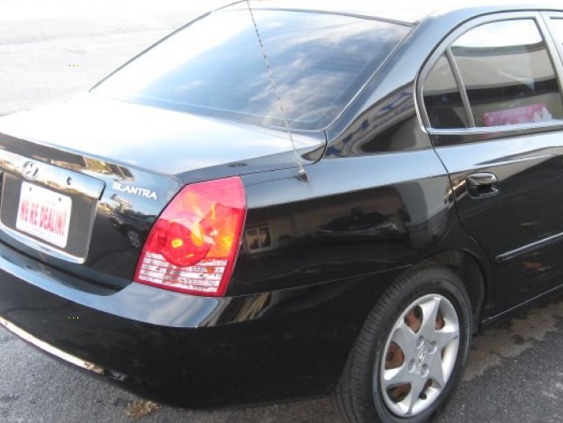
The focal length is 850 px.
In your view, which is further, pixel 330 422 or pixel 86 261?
pixel 330 422

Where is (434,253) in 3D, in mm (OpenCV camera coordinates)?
(551, 152, 3056)

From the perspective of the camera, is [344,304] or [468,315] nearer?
[344,304]

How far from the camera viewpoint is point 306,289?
2728 mm

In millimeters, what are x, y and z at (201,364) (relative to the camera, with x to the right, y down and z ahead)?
(-246, 470, 2638)

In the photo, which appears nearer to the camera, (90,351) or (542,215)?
(90,351)

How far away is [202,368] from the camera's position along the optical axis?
2.65 m

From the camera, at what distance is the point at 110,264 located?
108 inches

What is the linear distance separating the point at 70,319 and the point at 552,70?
7.73 feet

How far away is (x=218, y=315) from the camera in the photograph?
260 cm

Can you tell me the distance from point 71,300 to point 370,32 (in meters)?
1.55

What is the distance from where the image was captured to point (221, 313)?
8.52 feet

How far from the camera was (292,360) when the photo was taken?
279 centimetres

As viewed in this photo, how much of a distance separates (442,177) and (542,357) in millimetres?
1274

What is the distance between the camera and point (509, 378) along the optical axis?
368 centimetres

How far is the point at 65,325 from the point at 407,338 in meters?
1.20

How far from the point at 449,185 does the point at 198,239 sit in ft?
3.34

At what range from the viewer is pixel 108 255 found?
8.96 ft

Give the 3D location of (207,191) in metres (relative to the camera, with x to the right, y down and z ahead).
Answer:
(-0.22, -0.06, 2.61)

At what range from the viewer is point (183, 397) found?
2.69 meters

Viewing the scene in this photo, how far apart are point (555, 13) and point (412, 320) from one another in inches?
68.1
